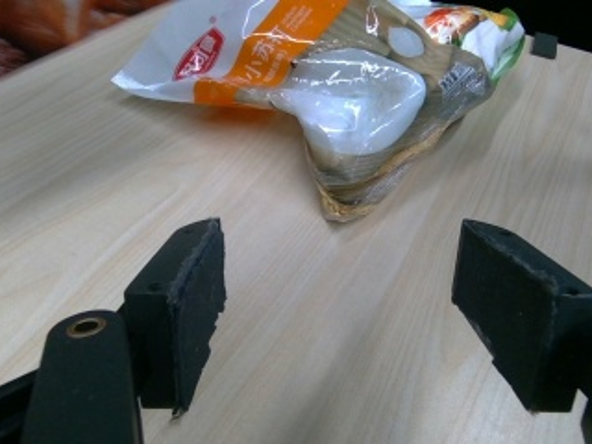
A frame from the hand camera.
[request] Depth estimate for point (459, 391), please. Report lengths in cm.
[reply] Looks like 15.9 centimeters.
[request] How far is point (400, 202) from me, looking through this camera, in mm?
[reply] I'd estimate 225 millimeters.
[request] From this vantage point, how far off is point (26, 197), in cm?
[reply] Somewhere near 21.6 centimeters.
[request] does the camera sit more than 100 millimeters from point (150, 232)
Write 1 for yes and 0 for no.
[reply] 1
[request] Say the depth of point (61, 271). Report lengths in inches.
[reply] 7.4 inches or so.
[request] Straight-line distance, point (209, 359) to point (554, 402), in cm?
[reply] About 12.5 centimeters.
